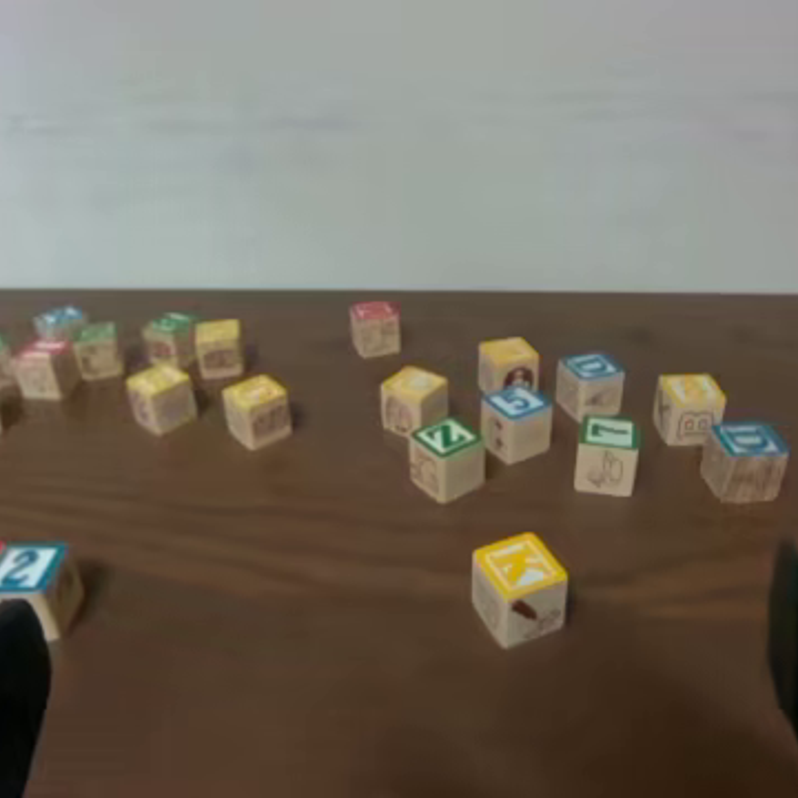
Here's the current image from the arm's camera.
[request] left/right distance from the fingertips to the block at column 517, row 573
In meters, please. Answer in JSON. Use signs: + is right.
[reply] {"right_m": 0.050}
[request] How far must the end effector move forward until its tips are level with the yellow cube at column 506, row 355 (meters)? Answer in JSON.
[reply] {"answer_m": 0.354}
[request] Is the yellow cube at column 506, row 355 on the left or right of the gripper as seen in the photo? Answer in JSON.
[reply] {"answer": "right"}
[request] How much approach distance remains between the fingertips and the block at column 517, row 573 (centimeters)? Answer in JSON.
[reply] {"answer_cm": 16.7}
